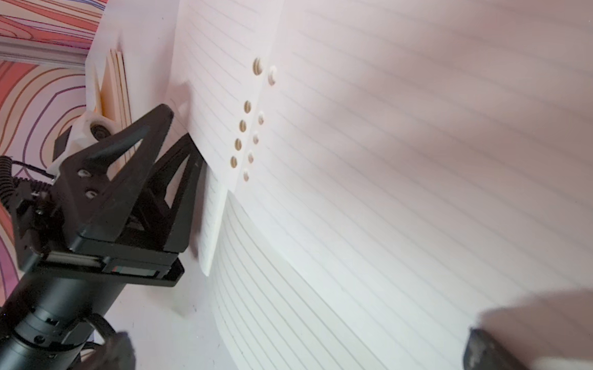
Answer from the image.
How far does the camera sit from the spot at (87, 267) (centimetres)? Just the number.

21.9

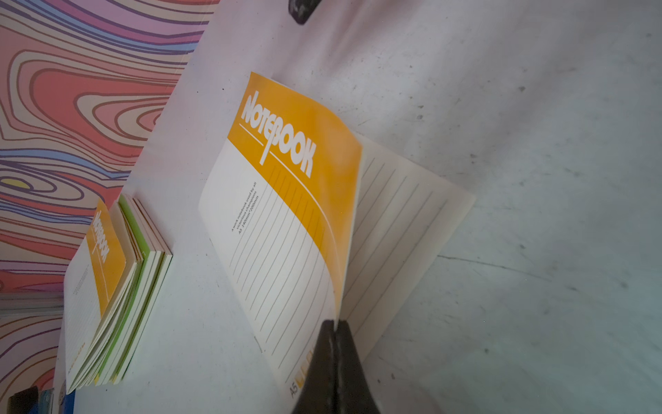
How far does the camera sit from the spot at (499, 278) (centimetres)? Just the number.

9.3

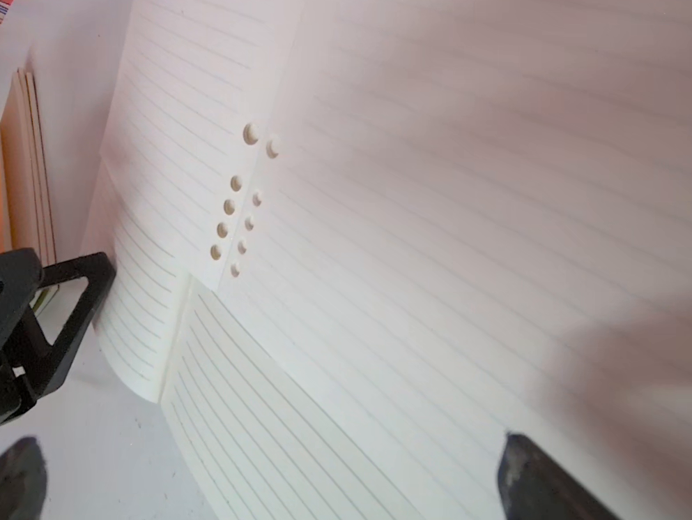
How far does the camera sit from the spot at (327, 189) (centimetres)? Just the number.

15.5

